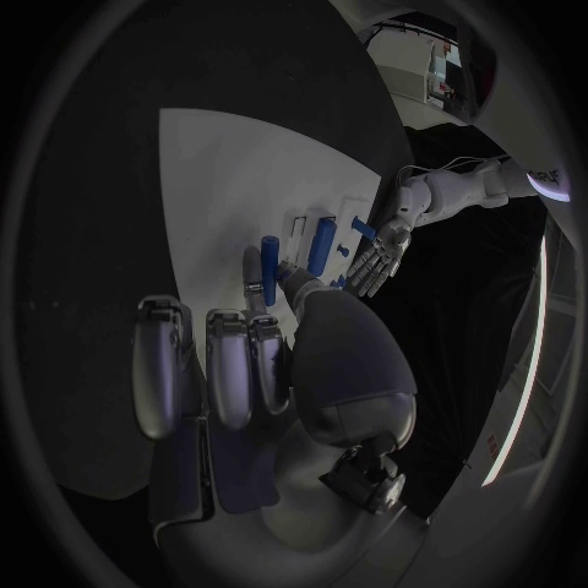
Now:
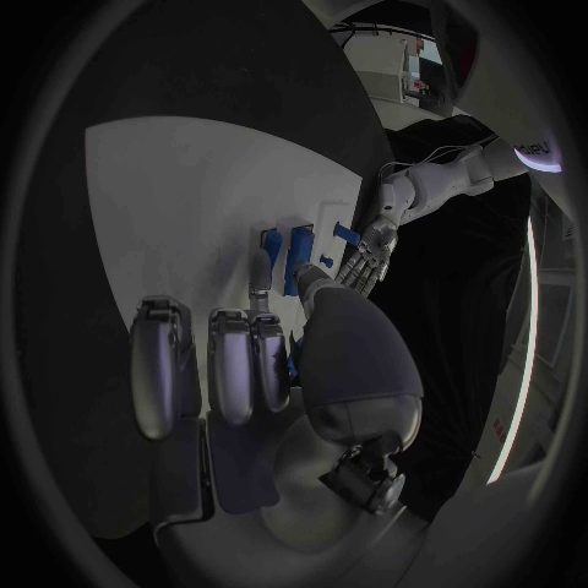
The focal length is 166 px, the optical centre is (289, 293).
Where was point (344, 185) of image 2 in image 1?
[364, 183]
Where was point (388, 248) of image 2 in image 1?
[401, 247]
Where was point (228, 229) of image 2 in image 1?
[264, 212]
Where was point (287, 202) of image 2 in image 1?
[313, 194]
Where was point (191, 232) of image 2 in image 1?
[235, 211]
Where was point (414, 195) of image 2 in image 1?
[430, 200]
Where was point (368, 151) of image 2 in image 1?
[388, 152]
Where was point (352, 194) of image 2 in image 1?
[370, 191]
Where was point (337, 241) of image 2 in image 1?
[354, 234]
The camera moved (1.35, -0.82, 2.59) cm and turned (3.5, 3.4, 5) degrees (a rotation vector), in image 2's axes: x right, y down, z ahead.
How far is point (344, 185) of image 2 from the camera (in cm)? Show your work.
Same point in image 1: (364, 183)
Lens distortion: too large to triangulate
Estimated depth ≈ 26.9 cm
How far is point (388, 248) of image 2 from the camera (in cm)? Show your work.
Same point in image 1: (401, 247)
Lens distortion: too large to triangulate
Estimated depth ≈ 35.5 cm
